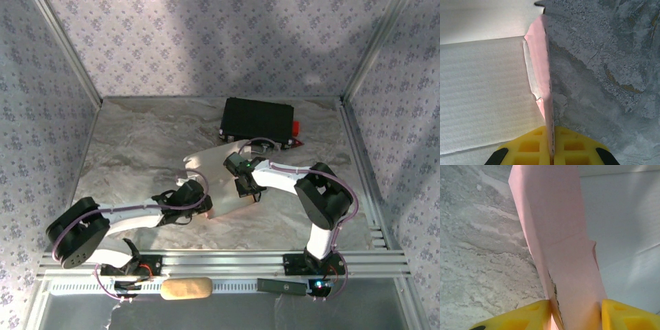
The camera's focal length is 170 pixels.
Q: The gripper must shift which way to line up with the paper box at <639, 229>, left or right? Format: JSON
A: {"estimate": "right"}
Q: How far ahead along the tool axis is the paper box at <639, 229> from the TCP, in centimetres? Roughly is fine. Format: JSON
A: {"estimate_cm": 7}
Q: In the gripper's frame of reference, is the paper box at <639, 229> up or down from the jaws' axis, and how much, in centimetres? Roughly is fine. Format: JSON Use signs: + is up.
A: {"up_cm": 2}
